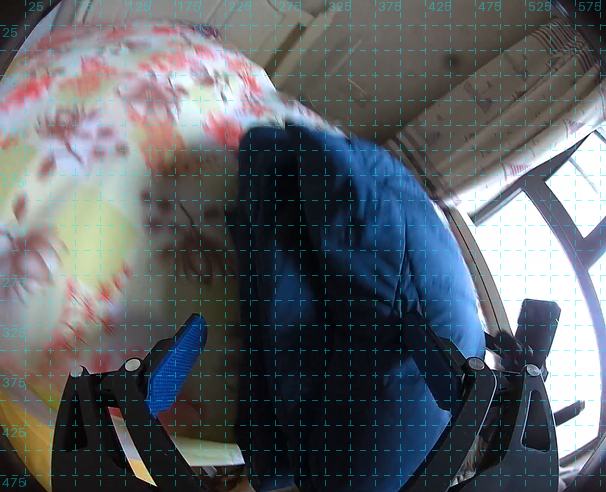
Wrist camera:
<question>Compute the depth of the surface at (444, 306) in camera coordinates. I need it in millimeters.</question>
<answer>105 mm</answer>
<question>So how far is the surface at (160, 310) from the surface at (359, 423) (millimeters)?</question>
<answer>128 mm</answer>
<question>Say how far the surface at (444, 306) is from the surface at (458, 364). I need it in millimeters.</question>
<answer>47 mm</answer>
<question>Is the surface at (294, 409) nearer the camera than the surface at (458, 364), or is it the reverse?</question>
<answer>the surface at (458, 364)</answer>
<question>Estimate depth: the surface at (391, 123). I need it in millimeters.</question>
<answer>1191 mm</answer>
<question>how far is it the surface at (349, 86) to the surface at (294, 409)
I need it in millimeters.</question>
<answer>1352 mm</answer>
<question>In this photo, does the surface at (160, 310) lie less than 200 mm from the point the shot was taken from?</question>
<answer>yes</answer>
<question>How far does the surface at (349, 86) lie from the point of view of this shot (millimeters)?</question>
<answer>1020 mm</answer>
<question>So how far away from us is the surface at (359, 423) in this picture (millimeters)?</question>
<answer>80 mm</answer>
